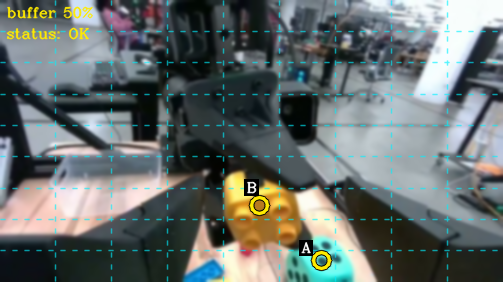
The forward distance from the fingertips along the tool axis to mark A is 0.210 m.
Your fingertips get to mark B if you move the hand 0.007 m left, 0.008 m down and 0.004 m back.
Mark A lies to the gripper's right.
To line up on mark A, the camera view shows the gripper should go down.
